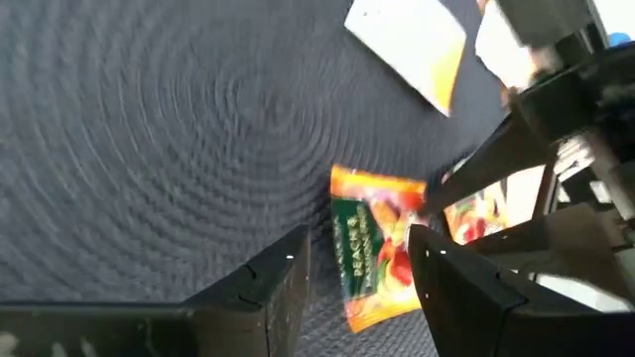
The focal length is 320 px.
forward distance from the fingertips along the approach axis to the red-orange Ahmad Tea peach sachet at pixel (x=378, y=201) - 48 mm.
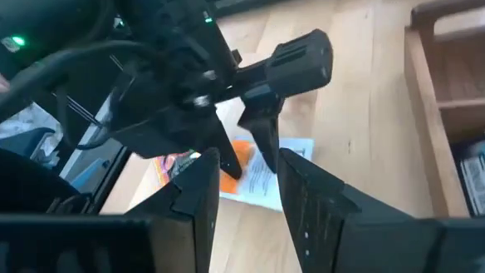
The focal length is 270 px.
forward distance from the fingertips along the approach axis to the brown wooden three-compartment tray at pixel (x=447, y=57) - 119 mm.
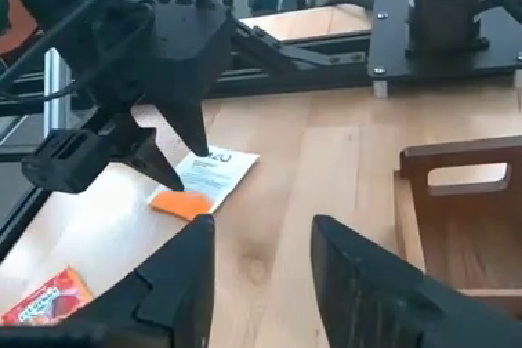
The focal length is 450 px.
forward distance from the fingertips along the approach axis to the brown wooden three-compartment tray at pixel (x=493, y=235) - 127 mm.
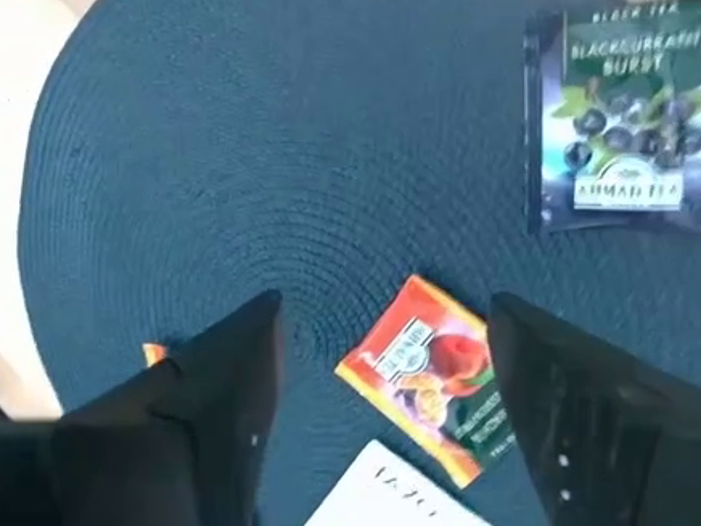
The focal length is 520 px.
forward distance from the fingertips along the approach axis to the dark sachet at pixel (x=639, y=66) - 78 mm.
